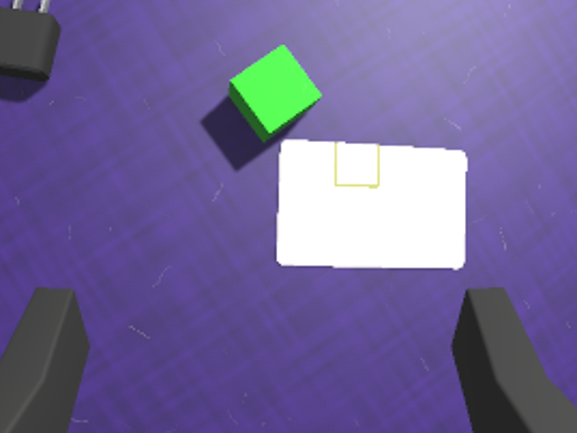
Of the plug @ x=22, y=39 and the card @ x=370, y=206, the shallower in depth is the plug.
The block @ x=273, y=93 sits 0.249 m from the camera.
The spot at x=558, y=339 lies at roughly 0.291 m from the camera.
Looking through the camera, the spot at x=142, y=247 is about 0.266 m away.
